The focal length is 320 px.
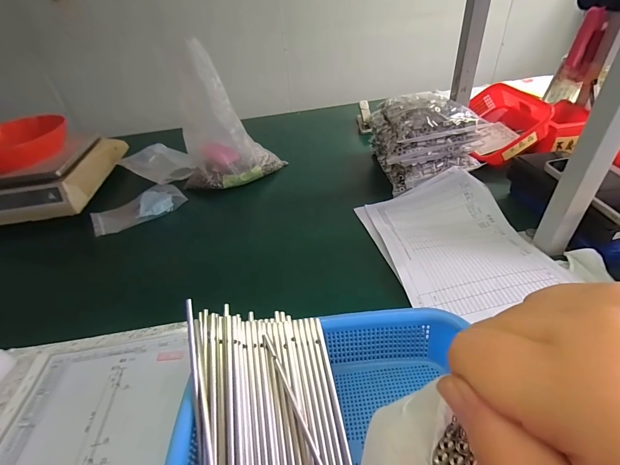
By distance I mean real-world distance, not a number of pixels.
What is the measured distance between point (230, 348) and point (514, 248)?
424 millimetres

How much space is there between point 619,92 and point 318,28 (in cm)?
142.7

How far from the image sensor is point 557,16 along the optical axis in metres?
1.31

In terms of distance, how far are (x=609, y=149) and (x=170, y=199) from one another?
704 mm

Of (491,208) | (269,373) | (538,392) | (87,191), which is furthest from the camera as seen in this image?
(87,191)

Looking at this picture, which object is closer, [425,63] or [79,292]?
[79,292]

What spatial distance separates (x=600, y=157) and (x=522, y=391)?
410 millimetres

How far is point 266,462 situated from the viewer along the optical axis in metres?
0.27

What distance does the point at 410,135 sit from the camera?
550 mm

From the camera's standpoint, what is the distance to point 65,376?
38.1 cm

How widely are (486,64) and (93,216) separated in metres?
1.80

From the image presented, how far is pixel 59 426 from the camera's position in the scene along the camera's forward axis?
1.098 ft

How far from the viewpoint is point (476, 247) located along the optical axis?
488 millimetres

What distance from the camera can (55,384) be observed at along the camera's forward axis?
37.5 cm

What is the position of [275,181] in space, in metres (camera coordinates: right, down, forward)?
(-0.086, -0.124, 0.776)

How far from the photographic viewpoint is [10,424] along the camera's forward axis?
339 mm

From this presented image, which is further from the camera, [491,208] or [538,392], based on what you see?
[491,208]

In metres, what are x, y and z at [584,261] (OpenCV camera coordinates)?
(0.370, 0.039, 0.427)

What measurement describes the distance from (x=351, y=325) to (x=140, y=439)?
245 millimetres

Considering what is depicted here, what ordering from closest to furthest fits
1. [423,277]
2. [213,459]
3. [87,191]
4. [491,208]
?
1. [213,459]
2. [423,277]
3. [491,208]
4. [87,191]

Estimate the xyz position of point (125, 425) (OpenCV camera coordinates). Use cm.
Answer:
(-19.6, 20.5, 33.7)

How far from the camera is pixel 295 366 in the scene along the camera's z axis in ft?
1.03

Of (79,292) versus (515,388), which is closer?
(515,388)
